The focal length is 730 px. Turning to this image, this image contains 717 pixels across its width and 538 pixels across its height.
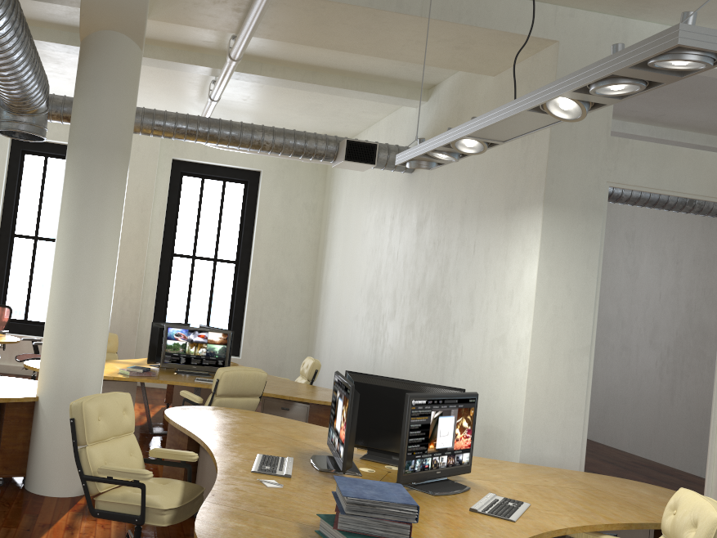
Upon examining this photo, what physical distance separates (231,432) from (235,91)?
5.76 m

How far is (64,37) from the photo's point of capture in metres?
7.63

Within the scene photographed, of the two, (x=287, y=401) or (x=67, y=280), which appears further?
(x=287, y=401)

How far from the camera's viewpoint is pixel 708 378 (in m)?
11.0

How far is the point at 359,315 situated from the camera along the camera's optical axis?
10410mm

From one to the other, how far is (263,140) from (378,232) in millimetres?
2336

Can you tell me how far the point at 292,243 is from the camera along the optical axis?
41.9 ft

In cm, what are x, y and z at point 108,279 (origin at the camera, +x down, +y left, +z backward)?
(8, 200, -558)

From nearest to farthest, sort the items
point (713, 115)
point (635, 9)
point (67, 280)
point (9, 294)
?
1. point (67, 280)
2. point (635, 9)
3. point (713, 115)
4. point (9, 294)

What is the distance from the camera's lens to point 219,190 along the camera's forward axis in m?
20.3

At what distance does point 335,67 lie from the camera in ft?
27.4

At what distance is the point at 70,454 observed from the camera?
5.39 m

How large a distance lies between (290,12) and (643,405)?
8.75 meters

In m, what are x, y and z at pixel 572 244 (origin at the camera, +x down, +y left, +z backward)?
(-0.20, -1.74, -6.44)

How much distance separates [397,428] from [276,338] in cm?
789

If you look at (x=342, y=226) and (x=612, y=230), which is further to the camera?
(x=612, y=230)

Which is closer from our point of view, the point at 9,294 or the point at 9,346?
the point at 9,346

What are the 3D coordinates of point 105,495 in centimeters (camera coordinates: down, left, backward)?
(131, 145, -401)

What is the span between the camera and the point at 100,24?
546 cm

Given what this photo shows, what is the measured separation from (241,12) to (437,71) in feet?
9.38

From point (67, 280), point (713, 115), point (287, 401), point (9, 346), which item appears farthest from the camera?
point (9, 346)

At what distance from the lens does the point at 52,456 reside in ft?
17.5

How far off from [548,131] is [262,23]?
103 inches
